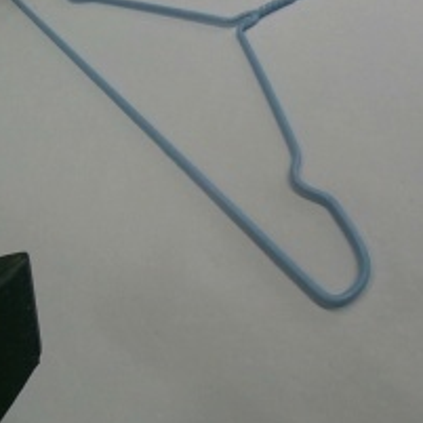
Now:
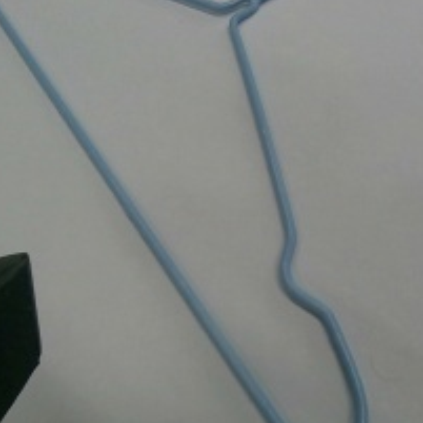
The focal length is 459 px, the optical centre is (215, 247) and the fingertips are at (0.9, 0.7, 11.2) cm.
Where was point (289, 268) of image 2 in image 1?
[298, 173]
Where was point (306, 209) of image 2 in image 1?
[307, 137]
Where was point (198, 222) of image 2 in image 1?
[222, 153]
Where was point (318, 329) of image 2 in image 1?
[325, 212]
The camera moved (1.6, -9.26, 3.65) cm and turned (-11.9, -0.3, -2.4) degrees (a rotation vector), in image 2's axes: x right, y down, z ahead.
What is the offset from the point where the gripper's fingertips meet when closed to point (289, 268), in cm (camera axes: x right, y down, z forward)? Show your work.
In image 1: (298, 173)
Lens distortion: small
With the camera's turn undone = (298, 173) rotated by (11.9, 0.3, 2.4) degrees = (311, 74)
Disparity in y = 74 − 268 = -194 px
Pixels from centre = 74 − 247 = -173 px
Depth = (focal length × move down − pixels from centre × move ahead) / disparity = (459 × (-9.26) − (-173) × 3.65) / (-194) = (-4250.34 − (-631.45)) / (-194) = -3618.89 / (-194) = 18.7 cm
Right of the camera = (x − centre x) × depth / focal length = (289 − 215) × 18.7 / 459 = 3.0 cm
Down from the camera = (y − centre y) × depth / focal length = (268 − 247) × 18.7 / 459 = 0.9 cm
From the fingertips = (right, down, depth) − fingertips = (3.0, 0.9, 18.7) − (0.9, 0.7, 11.2) = (2.1, 0.2, 7.5) cm
Would the fingertips close on that exact spot? no
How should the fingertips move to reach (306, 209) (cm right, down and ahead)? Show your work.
In image 1: (307, 137)
Lens distortion: small
With the camera's turn undone = (307, 137) rotated by (11.9, 0.3, 2.4) degrees = (324, 34)
Disparity in y = 34 − 209 = -175 px
Pixels from centre = 34 − 247 = -213 px
Depth = (focal length × move down − pixels from centre × move ahead) / disparity = (459 × (-9.26) − (-213) × 3.65) / (-175) = (-4250.34 − (-777.45)) / (-175) = -3472.89 / (-175) = 19.8 cm
Right of the camera = (x − centre x) × depth / focal length = (306 − 215) × 19.8 / 459 = 3.9 cm
Down from the camera = (y − centre y) × depth / focal length = (209 − 247) × 19.8 / 459 = -1.6 cm
From the fingertips = (right, down, depth) − fingertips = (3.9, -1.6, 19.8) − (0.9, 0.7, 11.2) = (3.0, -2.3, 8.6) cm
Would the fingertips close on that exact spot? no
